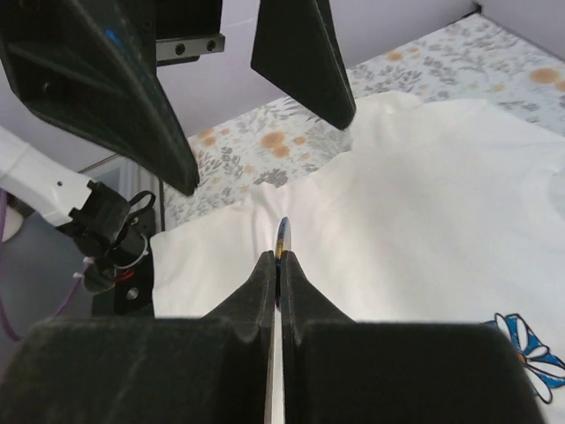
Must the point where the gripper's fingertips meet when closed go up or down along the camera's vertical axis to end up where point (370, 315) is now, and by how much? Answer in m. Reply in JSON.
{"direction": "down", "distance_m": 0.097}

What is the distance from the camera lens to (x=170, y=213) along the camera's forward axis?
610 millimetres

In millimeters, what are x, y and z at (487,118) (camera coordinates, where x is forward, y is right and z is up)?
(522, 311, 147)

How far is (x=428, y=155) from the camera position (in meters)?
0.512

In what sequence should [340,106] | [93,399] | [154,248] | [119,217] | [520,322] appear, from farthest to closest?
[154,248] → [119,217] → [520,322] → [340,106] → [93,399]

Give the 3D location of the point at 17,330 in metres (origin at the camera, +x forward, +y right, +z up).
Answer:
(0.559, -0.433, -0.187)

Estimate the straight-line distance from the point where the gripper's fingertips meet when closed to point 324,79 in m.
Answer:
0.092

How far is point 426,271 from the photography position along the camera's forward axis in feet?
1.356

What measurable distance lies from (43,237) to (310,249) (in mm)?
552

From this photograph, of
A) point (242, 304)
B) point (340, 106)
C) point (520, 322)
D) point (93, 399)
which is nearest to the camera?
point (93, 399)

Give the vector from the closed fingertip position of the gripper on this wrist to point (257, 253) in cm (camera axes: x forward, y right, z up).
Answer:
(34.9, -3.5, -3.5)

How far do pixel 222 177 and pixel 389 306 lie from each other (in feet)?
1.200

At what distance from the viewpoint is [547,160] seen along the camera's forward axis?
1.482 ft

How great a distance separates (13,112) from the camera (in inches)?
26.06

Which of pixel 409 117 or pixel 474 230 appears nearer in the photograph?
pixel 474 230

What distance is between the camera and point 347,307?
1.363 ft

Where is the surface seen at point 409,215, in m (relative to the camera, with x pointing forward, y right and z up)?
(0.463, 0.169, 0.000)

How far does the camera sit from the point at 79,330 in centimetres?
3.4

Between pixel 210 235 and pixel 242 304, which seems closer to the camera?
pixel 242 304

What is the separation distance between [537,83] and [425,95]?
0.162m

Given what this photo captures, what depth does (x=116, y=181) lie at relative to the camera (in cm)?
72.1

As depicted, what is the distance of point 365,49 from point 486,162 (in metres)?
0.410

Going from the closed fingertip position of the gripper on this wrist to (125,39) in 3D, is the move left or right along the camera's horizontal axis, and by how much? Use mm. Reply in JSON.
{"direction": "left", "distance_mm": 47}

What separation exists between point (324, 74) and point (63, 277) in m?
0.615

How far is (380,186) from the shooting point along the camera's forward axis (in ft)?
1.654

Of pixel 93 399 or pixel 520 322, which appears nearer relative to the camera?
pixel 93 399

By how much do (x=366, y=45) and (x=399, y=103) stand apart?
22.6cm
